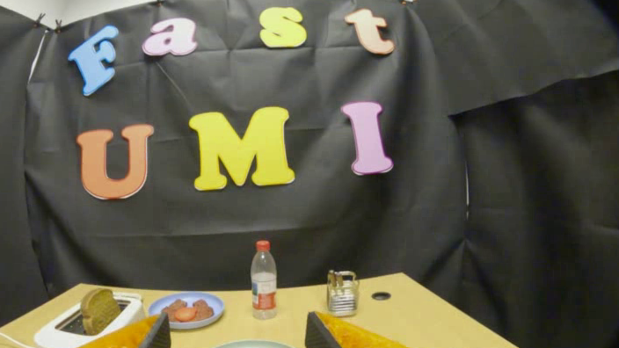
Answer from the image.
Input: What's the depth of the spot at pixel <353, 156> in this frame?
Output: 103.1 cm.
Input: What's the distance from my viewpoint to the spot at pixel <203, 324>?
Output: 52.6 cm.
Input: From the camera, how far is the small metal holder at pixel <342, 293>?
Output: 64.0 cm.
Input: camera to the spot at pixel <444, 49> distance pls
Output: 101.6 cm.
Input: Which one is less deep in the scene, the blue plate at pixel <163, 303> or the white toaster at pixel <70, 331>?
Output: The white toaster.
Input: how far between the spot at pixel <160, 163> and the spot at pixel <112, 314>
Output: 69.3 cm.
Input: What's the camera depth reading for the spot at pixel <131, 141>?
Output: 85.5 cm.
